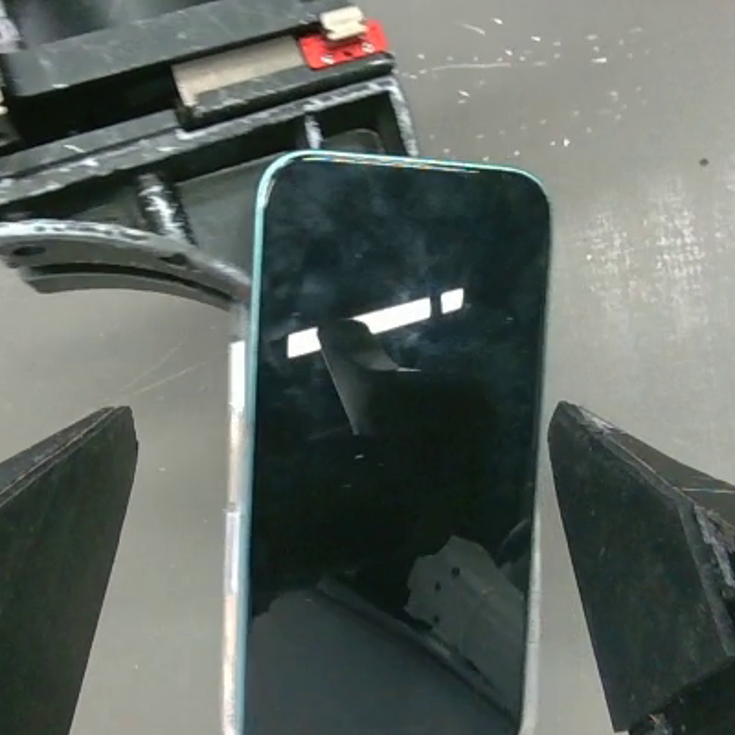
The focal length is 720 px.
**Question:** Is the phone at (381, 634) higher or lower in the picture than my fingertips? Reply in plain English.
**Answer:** In the picture, the phone at (381, 634) appears lower than the fingertips.

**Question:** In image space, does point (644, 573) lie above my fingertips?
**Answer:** No.

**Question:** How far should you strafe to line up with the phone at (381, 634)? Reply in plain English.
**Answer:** The left/right gap between the gripper fingers and the phone measures 1.0 centimetres right.

